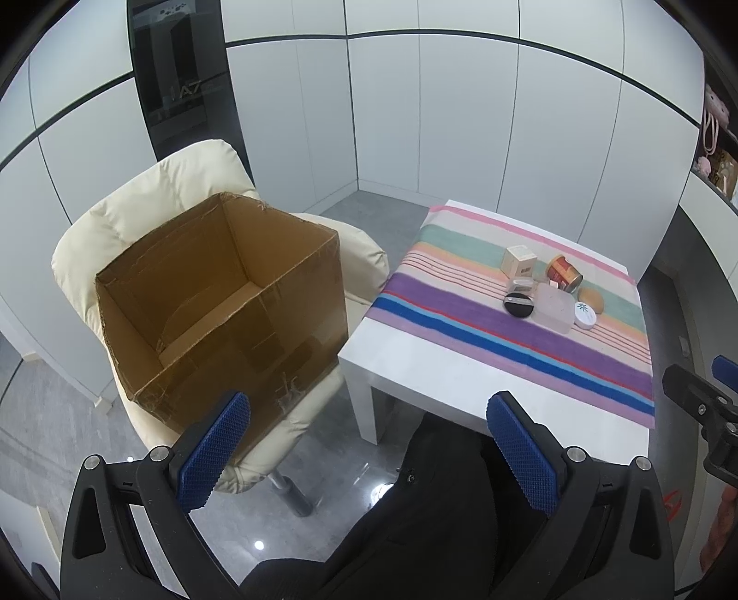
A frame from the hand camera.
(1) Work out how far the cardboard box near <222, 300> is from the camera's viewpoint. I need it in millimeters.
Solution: About 538 mm from the camera.
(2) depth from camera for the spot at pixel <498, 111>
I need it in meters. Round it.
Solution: Its depth is about 0.94 m.
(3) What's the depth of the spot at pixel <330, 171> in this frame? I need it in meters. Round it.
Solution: 1.47 m or so.
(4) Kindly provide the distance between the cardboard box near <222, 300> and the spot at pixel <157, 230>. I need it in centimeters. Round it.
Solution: The distance is about 21 cm.
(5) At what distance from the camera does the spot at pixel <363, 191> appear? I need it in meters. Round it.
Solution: Roughly 1.74 m from the viewpoint.
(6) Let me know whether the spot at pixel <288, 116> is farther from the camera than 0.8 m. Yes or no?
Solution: Yes.
